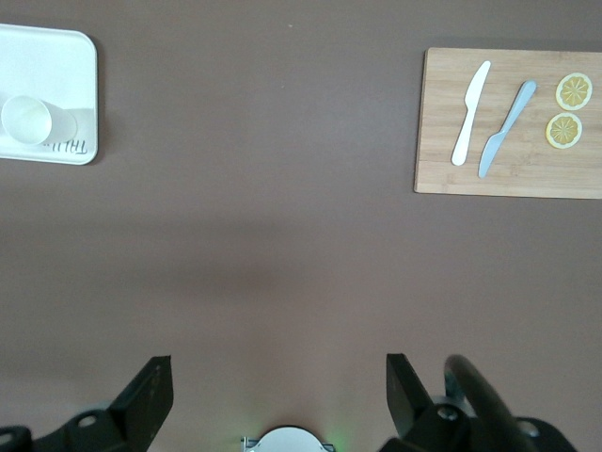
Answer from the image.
The z-distance from the camera to pixel (264,240) is 666 mm.
The 3D distance between pixel (264,240) and pixel (557,134) comes to 540 mm.
The photo places pixel (235,146) at a depth of 638 mm.
The distance from the camera to pixel (401,396) is 124 mm.
